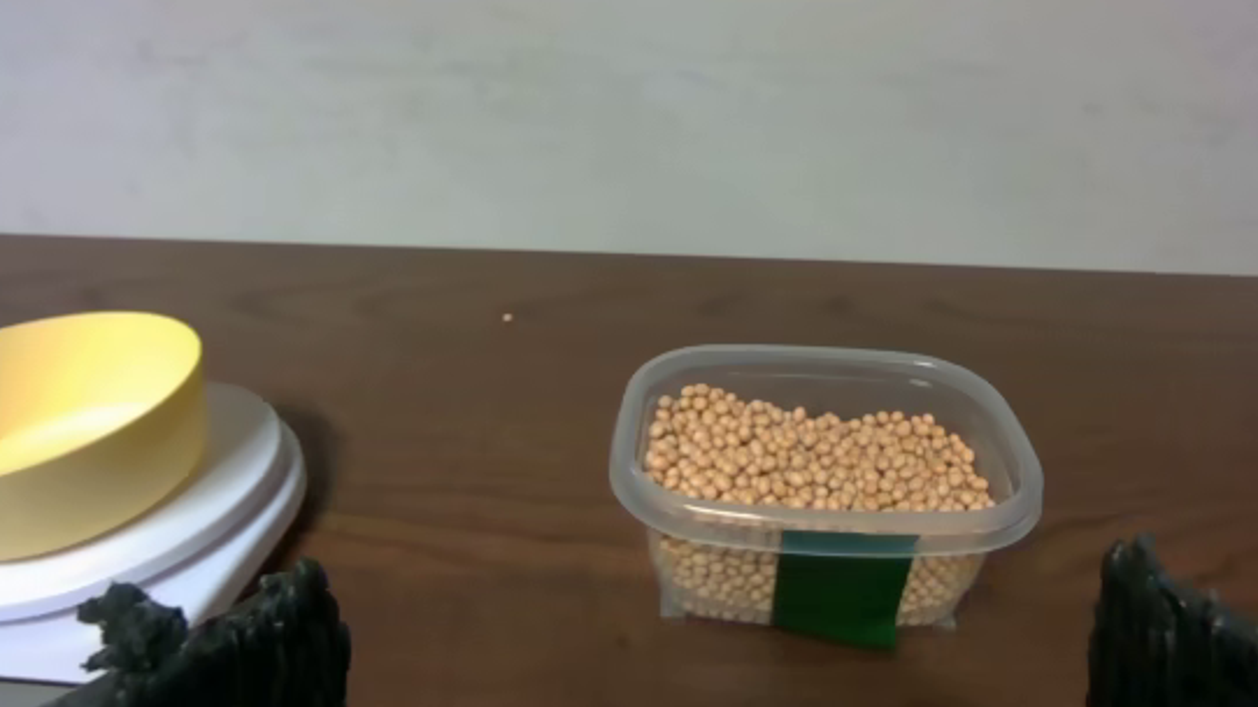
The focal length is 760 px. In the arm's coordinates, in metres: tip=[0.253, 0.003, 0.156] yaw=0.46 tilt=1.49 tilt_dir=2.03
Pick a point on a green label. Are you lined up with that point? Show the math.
Green label: pixel (835, 603)
Going straight down, the gripper lands: below the picture
Error right in the picture: about 0.050 m
Error up in the picture: about 0.137 m
Picture right, in the arm's axes = (cos(yaw), sin(yaw)) = (cos(0.46), sin(0.46)) = (0.896, 0.444)
Picture up, in the arm's axes = (-sin(yaw), cos(yaw)) = (-0.444, 0.896)
Move = error right * picture right + error up * picture up = 0.050 * (0.896, 0.444) + 0.137 * (-0.444, 0.896) = (-0.016, 0.145) m
Target = tip + move = (0.253, 0.003) + (-0.016, 0.145) = (0.237, 0.148) m
Distance to move = sqrt((-0.016)^2 + 0.145^2) = 0.146 m
Lined up (within 0.02 m)? 0.146 >= 0.02, so no
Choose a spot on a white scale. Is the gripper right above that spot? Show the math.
White scale: pixel (189, 550)
Going straight down, the gripper lands: below the picture
Error right in the picture: about -0.196 m
Error up in the picture: about 0.151 m
Picture right, in the arm's axes = (cos(yaw), sin(yaw)) = (cos(0.46), sin(0.46)) = (0.896, 0.444)
Picture up, in the arm's axes = (-sin(yaw), cos(yaw)) = (-0.444, 0.896)
Move = error right * picture right + error up * picture up = -0.196 * (0.896, 0.444) + 0.151 * (-0.444, 0.896) = (-0.243, 0.048) m
Target = tip + move = (0.253, 0.003) + (-0.243, 0.048) = (0.010, 0.051) m
Distance to move = sqrt((-0.243)^2 + 0.048^2) = 0.248 m
Lined up (within 0.02 m)? 0.248 >= 0.02, so no
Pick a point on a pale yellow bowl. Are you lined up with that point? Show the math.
Pale yellow bowl: pixel (87, 412)
Going straight down, the gripper lands: below the picture
Error right in the picture: about -0.270 m
Error up in the picture: about 0.211 m
Picture right, in the arm's axes = (cos(yaw), sin(yaw)) = (cos(0.46), sin(0.46)) = (0.896, 0.444)
Picture up, in the arm's axes = (-sin(yaw), cos(yaw)) = (-0.444, 0.896)
Move = error right * picture right + error up * picture up = -0.270 * (0.896, 0.444) + 0.211 * (-0.444, 0.896) = (-0.336, 0.069) m
Target = tip + move = (0.253, 0.003) + (-0.336, 0.069) = (-0.083, 0.072) m
Distance to move = sqrt((-0.336)^2 + 0.069^2) = 0.343 m
Lined up (within 0.02 m)? 0.343 >= 0.02, so no
